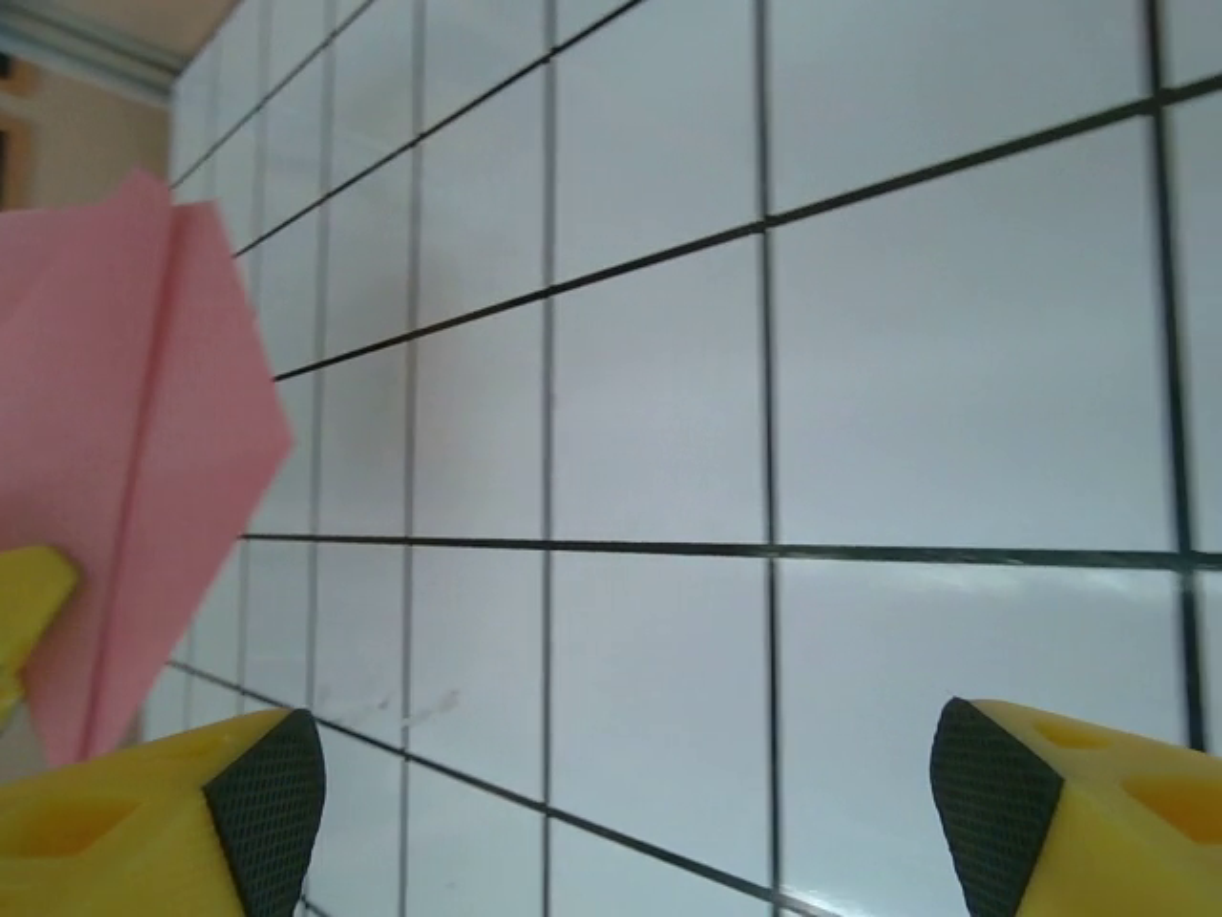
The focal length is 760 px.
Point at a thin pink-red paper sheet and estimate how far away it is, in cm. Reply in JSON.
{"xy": [146, 440], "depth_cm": 24.3}
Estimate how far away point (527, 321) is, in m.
0.308
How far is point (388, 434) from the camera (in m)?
0.379
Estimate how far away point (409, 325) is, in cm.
37.2
